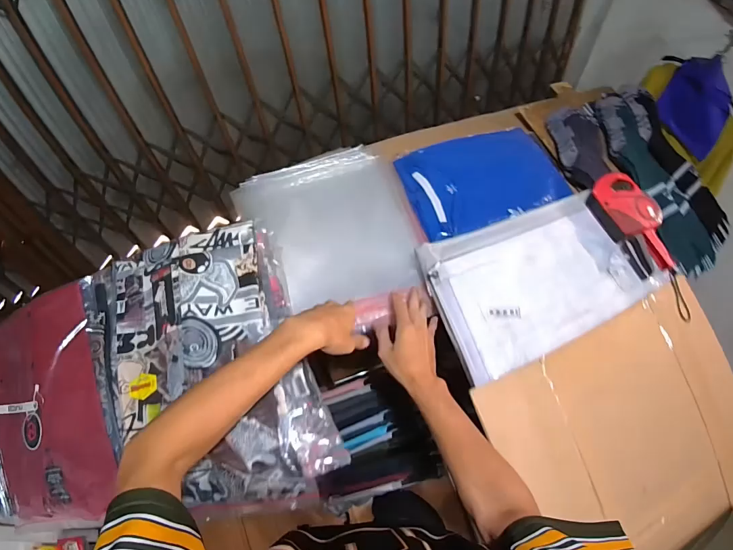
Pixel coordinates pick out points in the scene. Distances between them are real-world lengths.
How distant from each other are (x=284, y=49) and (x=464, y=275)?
1041 mm

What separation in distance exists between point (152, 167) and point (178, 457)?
4.814ft

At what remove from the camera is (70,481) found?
0.417 m

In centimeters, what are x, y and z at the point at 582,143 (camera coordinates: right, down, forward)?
(52.9, -30.4, 86.9)

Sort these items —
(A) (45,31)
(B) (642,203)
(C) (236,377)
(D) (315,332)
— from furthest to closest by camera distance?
(A) (45,31) → (B) (642,203) → (D) (315,332) → (C) (236,377)

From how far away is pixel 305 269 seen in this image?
2.560 feet

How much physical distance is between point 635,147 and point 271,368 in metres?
0.974

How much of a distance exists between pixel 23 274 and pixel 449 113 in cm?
235.3

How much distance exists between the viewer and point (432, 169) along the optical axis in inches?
35.52

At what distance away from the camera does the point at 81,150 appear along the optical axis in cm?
124.3

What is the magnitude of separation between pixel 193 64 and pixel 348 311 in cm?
110.8

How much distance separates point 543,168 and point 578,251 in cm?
27.8

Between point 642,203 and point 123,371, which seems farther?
point 642,203

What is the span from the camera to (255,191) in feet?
2.963

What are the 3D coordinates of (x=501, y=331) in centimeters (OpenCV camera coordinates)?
(21.7, 9.2, 64.0)

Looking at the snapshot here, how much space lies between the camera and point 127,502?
279 millimetres

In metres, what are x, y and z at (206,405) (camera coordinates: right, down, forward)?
(-0.167, 0.142, 0.407)

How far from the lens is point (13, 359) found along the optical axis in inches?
18.28

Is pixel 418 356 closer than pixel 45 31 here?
Yes

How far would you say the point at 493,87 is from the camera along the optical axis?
172.0cm

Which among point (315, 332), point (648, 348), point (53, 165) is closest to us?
point (315, 332)

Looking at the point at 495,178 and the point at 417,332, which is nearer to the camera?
the point at 417,332

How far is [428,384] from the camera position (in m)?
0.580
